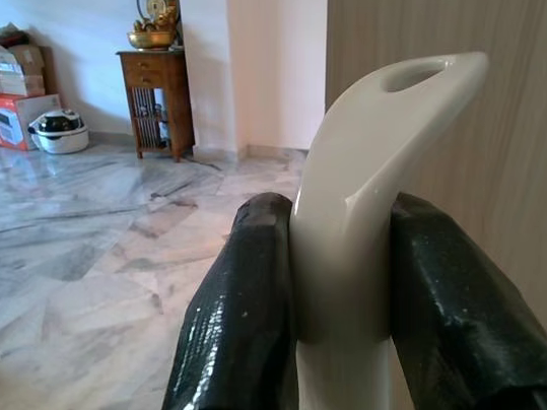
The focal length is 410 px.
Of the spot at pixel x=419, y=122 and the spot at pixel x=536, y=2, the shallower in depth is the spot at pixel x=419, y=122.
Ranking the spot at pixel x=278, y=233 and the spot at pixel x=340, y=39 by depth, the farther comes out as the spot at pixel x=340, y=39.
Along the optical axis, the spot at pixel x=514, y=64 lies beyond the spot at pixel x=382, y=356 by 31.1 cm.
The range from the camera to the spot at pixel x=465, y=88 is 7.7 cm.
